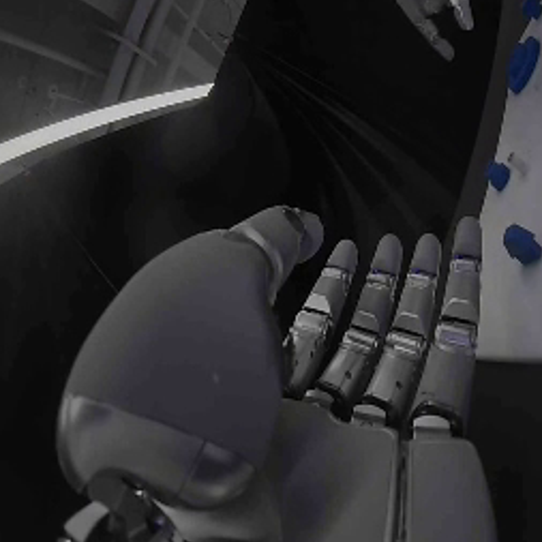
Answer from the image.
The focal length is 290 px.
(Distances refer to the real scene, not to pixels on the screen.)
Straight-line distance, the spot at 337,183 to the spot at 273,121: 0.40 m.
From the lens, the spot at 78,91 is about 1.94 m away.
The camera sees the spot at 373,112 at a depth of 1.28 m.
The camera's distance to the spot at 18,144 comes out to 1.07 m.
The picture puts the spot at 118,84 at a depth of 2.20 m.
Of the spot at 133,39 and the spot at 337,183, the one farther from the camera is the spot at 133,39.
